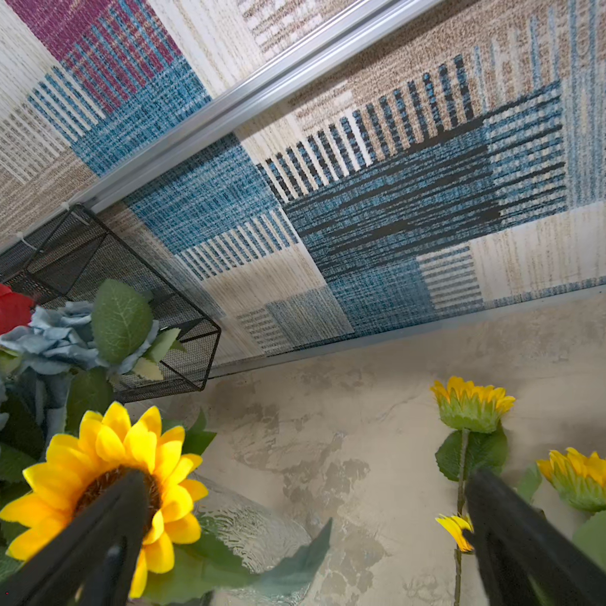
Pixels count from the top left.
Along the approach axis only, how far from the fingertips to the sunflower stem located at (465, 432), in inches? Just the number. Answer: 8.6
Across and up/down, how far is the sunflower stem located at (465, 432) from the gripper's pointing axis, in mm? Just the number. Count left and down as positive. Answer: [-175, 207]
